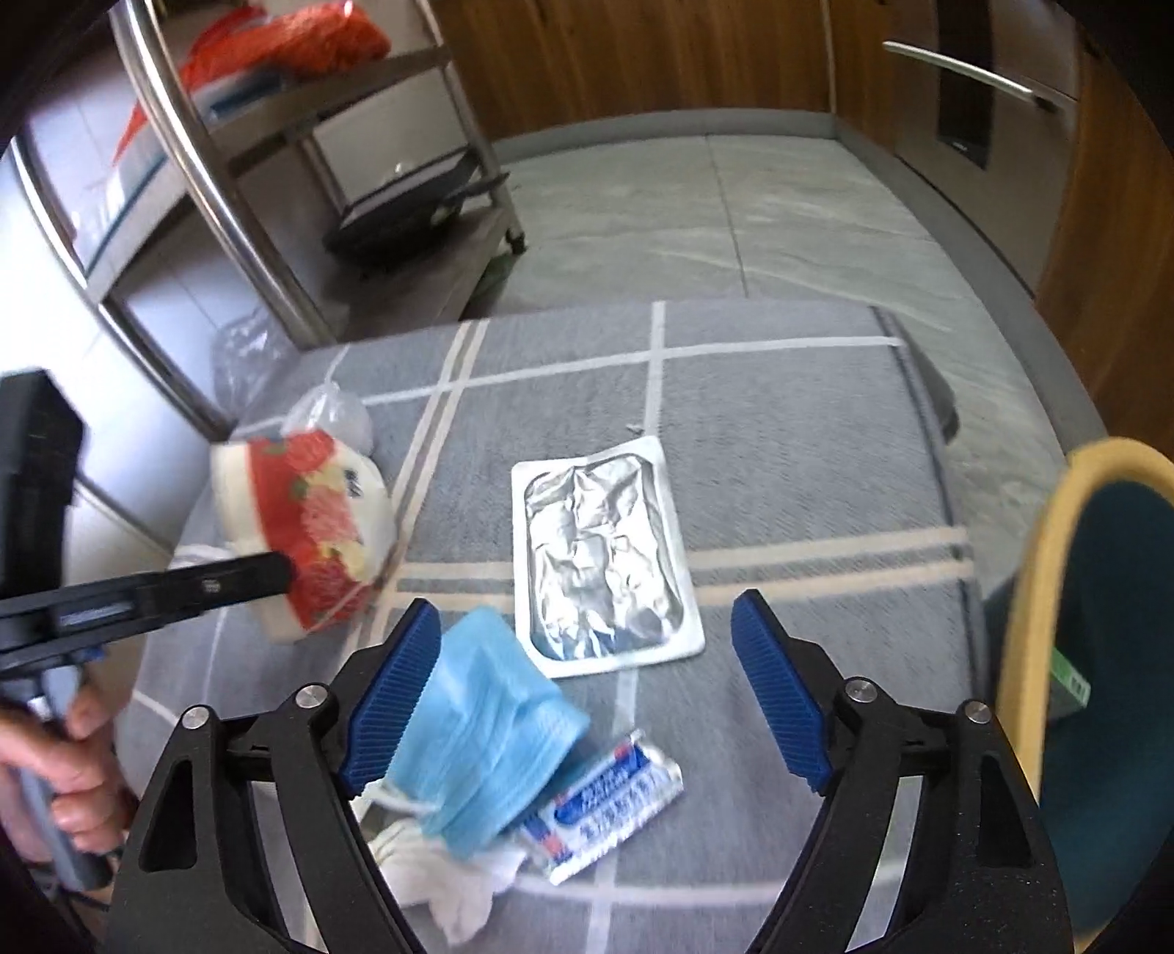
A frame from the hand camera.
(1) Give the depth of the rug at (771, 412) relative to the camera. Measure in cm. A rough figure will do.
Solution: 20 cm
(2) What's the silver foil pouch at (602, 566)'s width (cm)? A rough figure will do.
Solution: 7 cm
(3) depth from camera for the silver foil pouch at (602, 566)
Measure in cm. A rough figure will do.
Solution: 18 cm
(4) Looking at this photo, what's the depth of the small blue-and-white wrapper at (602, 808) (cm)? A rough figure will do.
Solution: 12 cm
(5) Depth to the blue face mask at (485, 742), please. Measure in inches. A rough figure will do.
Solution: 5 in
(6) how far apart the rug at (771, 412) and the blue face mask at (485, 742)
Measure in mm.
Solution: 179 mm
